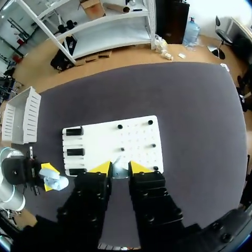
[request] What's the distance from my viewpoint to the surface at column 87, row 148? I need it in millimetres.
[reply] Roughly 304 millimetres
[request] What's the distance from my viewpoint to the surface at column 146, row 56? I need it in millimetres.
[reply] Roughly 1182 millimetres
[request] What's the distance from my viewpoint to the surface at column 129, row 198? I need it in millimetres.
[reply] Roughly 269 millimetres
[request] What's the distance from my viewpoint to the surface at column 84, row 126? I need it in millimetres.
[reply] Roughly 318 millimetres
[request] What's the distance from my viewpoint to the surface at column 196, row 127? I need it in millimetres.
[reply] Roughly 272 millimetres
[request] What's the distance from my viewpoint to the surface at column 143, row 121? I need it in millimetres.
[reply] Roughly 294 millimetres
